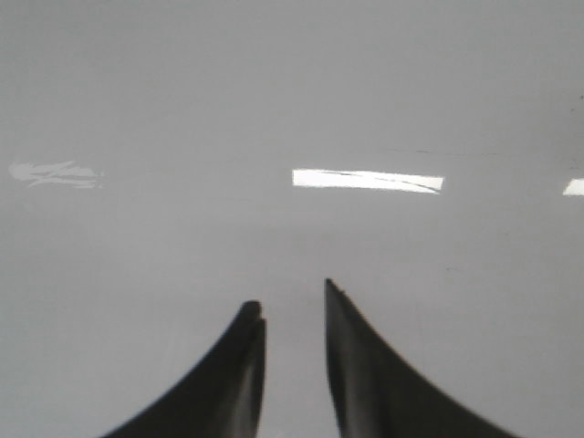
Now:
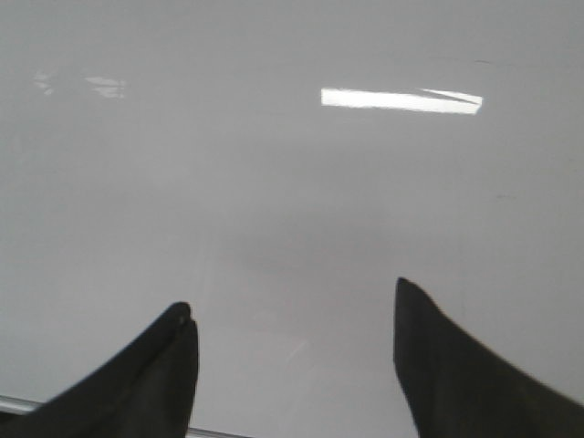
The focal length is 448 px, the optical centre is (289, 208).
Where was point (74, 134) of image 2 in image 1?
[52, 222]
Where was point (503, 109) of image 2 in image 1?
[451, 193]
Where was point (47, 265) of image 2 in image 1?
[16, 355]
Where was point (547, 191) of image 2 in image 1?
[498, 265]
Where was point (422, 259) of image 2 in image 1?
[389, 335]
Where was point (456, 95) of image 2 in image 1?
[409, 180]
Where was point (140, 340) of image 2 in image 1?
on the gripper
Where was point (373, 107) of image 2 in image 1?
[335, 191]
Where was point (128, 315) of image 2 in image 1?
[96, 405]
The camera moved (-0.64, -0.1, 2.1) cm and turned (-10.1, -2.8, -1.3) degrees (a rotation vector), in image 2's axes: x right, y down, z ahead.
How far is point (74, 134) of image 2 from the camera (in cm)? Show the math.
Same point in image 1: (52, 222)
Lens distortion: small
Without the rotation = (52, 222) rotated by (10.1, 2.8, 1.3) degrees = (78, 138)
Parallax in x = 78 - 74 = 4 px, too small to triangulate
Depth ≈ 39.5 cm
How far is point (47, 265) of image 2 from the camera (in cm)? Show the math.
Same point in image 1: (16, 355)
Lens distortion: small
Without the rotation = (16, 355) rotated by (10.1, 2.8, 1.3) degrees = (53, 263)
Parallax in x = 53 - 47 = 6 px, too small to triangulate
Depth ≈ 42.2 cm
